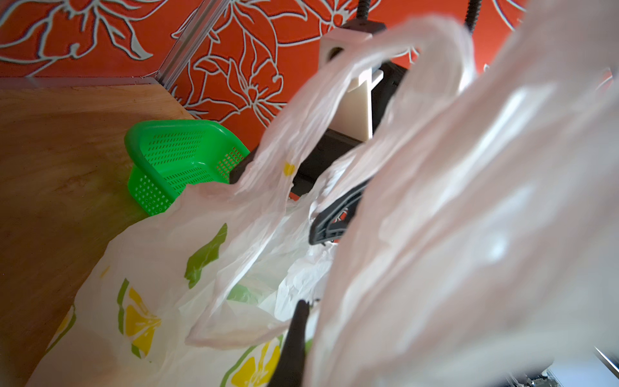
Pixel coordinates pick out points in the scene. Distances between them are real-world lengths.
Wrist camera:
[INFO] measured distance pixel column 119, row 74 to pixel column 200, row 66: 19.3 cm.
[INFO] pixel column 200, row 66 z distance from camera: 62.2 cm.
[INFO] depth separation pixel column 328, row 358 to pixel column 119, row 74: 42.9 cm.
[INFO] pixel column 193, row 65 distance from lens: 62.2 cm.
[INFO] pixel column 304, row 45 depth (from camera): 58.6 cm.
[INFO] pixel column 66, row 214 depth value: 27.4 cm.
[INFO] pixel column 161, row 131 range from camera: 35.9 cm.
